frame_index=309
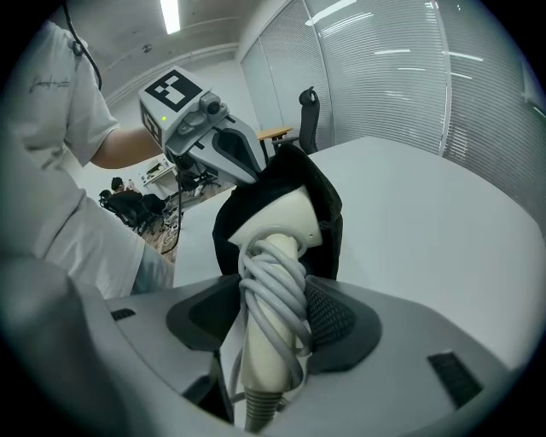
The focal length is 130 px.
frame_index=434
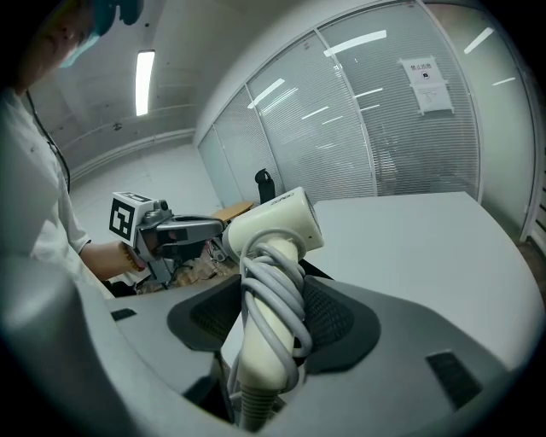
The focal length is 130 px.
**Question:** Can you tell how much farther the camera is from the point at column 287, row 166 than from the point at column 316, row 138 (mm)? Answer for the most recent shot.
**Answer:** 357mm

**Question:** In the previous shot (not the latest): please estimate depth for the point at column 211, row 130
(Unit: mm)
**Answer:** 144mm

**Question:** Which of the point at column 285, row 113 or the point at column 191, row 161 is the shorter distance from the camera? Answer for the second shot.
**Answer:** the point at column 285, row 113

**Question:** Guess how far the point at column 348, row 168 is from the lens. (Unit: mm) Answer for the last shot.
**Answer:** 1088mm

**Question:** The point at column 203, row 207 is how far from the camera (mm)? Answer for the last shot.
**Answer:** 2858mm

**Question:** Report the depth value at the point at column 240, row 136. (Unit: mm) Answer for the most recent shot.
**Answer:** 1718mm

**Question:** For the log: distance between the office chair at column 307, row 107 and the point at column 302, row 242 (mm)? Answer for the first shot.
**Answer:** 1457mm

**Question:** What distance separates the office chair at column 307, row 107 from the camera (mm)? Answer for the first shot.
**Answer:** 1038mm

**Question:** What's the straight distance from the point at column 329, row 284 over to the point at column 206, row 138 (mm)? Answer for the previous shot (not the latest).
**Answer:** 201mm

